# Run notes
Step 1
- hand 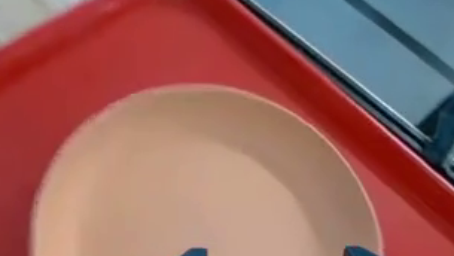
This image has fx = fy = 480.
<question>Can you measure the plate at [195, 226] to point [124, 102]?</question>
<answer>11.1 cm.</answer>
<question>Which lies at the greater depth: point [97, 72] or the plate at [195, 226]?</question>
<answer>Point [97, 72].</answer>
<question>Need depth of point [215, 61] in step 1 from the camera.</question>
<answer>46.9 cm.</answer>
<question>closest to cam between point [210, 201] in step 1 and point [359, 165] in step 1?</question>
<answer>Point [210, 201] in step 1.</answer>
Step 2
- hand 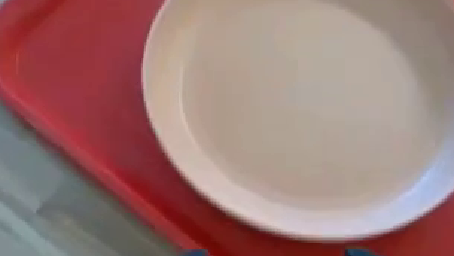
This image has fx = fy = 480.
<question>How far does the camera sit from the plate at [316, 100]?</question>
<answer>38.0 cm.</answer>
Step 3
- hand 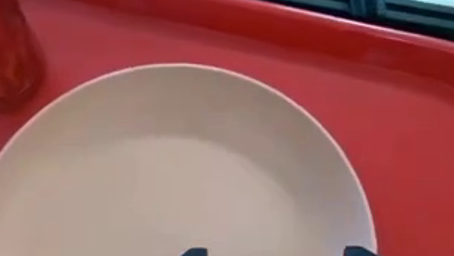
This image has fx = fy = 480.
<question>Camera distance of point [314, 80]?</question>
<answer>36.6 cm.</answer>
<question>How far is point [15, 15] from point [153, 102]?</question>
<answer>10.1 cm.</answer>
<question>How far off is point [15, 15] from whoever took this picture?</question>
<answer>31.6 cm.</answer>
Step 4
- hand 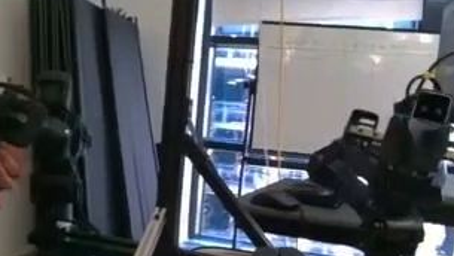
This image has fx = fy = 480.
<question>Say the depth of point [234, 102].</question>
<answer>368.5 cm.</answer>
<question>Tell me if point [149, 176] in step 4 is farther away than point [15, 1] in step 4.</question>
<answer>Yes.</answer>
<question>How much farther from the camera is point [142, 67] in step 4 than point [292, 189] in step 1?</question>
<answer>317.1 cm.</answer>
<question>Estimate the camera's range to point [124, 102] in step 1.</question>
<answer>38.0 cm.</answer>
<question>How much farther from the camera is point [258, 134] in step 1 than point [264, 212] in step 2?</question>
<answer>9.5 cm.</answer>
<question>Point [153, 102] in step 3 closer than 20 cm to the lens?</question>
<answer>No.</answer>
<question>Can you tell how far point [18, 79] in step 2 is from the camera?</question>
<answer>38.6 cm.</answer>
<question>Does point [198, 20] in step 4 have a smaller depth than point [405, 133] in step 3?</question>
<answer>No.</answer>
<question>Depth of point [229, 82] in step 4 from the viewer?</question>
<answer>370.4 cm.</answer>
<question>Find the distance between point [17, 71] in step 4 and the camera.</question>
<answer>300.5 cm.</answer>
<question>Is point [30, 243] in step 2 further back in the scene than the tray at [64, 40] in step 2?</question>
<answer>No.</answer>
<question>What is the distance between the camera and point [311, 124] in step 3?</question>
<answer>31.9 cm.</answer>
